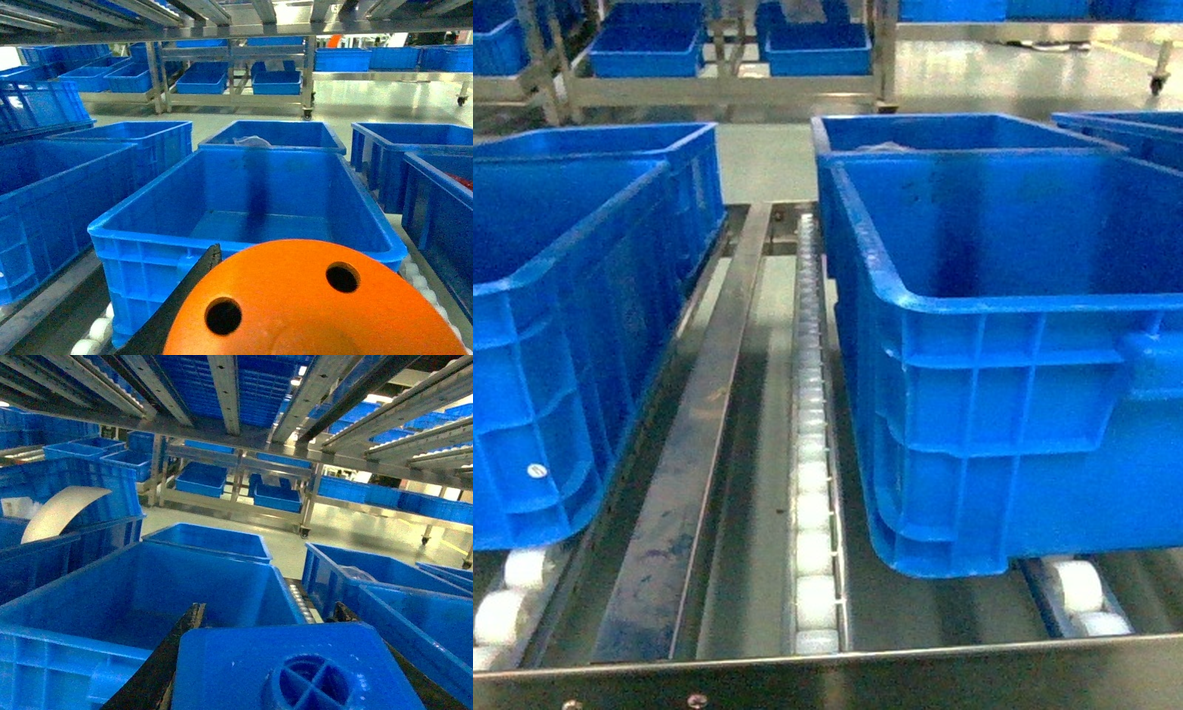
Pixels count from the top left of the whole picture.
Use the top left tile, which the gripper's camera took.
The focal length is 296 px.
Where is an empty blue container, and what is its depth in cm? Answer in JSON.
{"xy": [148, 237], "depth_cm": 29.3}
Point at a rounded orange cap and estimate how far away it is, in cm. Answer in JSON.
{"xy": [309, 304], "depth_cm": 6.6}
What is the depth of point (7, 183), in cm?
73.3
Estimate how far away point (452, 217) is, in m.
0.460
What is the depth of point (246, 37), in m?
0.962
